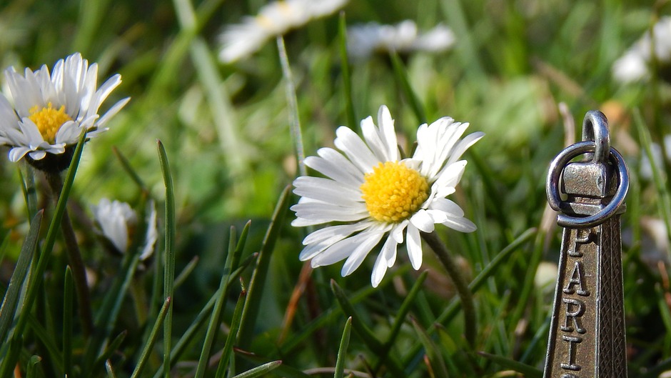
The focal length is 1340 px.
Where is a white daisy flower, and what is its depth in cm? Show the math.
Position in the image: (381, 192)
Edges: (303, 241), (482, 136)
Size in pixels = √((482 - 303)² + (241 - 136)²) = 208 px
Actual size ≈ 2.5 cm
Distance from the camera = focal length × actual size / size in pixels = 1340 × 2.5 / 208 = 16.1 cm
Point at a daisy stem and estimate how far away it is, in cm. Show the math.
Position in the image: (73, 258)
Edges: (53, 172), (90, 333)
Size in pixels = √((90 - 53)² + (333 - 172)²) = 165 px
Actual size ≈ 2.2 cm
Distance from the camera = focal length × actual size / size in pixels = 1340 × 2.2 / 165 = 17.9 cm
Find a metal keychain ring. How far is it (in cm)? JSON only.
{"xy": [565, 205], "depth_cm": 15.4}
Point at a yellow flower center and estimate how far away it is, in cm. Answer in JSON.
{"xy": [393, 191], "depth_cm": 16.0}
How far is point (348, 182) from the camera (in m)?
0.166
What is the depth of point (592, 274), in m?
0.152
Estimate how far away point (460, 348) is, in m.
0.189
